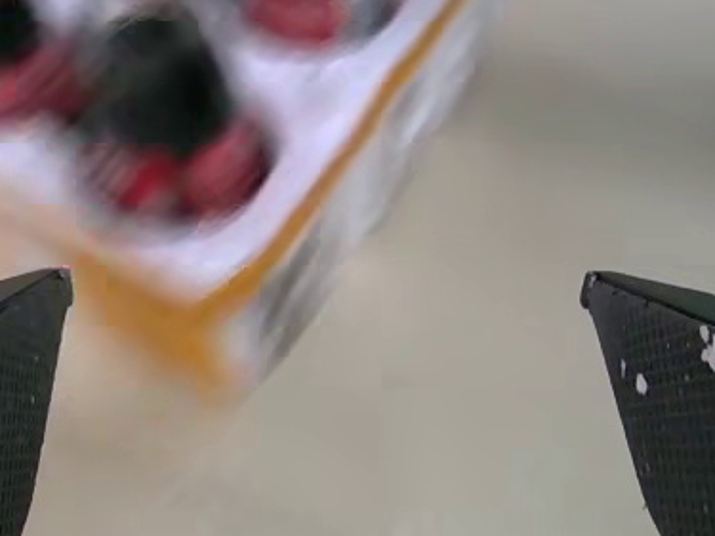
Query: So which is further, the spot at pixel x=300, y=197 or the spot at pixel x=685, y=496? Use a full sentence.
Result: Of the spot at pixel x=300, y=197 and the spot at pixel x=685, y=496, the camera is farther from the spot at pixel x=300, y=197.
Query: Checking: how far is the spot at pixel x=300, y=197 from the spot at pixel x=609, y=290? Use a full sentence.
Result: Taking depth into account, the spot at pixel x=300, y=197 and the spot at pixel x=609, y=290 are 11.9 cm apart.
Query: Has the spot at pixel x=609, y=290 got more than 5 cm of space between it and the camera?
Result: Yes.
